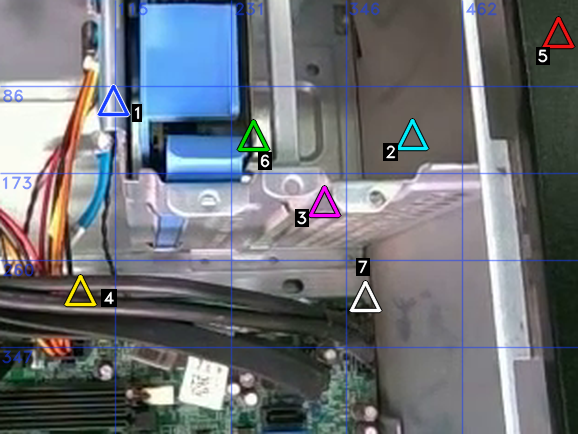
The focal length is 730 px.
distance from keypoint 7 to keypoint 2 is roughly 8 cm
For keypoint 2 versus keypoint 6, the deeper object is keypoint 2.
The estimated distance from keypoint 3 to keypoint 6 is 2 cm.
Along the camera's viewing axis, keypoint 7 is 31 cm out.
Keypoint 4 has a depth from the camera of 21 cm.
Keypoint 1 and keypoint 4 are 7 cm apart.
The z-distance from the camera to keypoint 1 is 16 cm.
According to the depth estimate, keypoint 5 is 16 cm from the camera.
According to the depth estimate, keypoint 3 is 16 cm from the camera.
